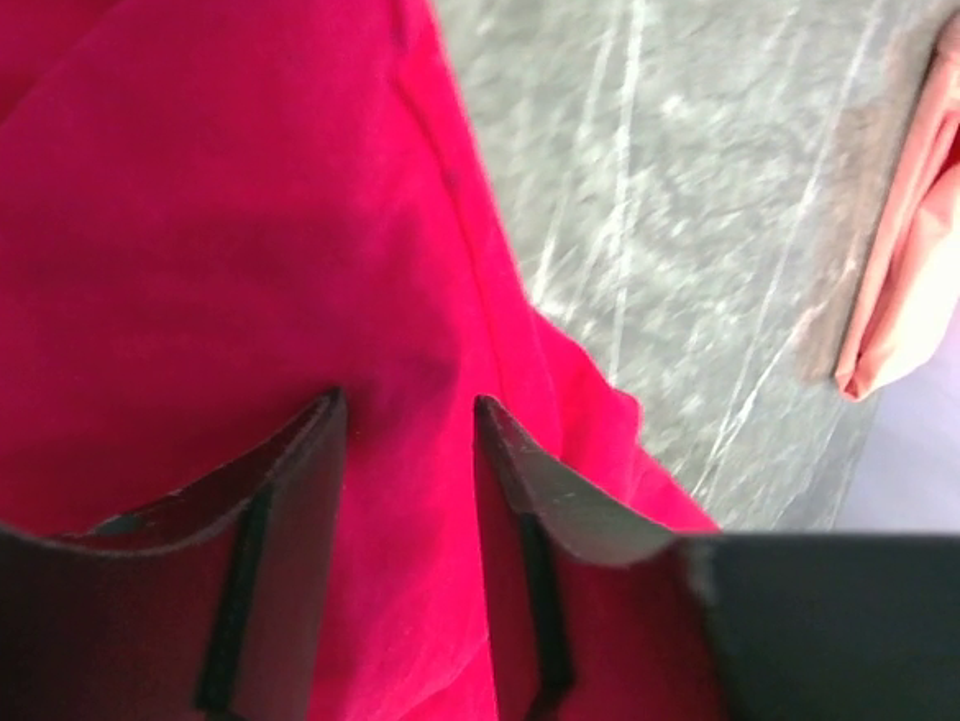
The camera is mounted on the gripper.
From the hand's current position, the red cloth at pixel 202,204 is to the left.
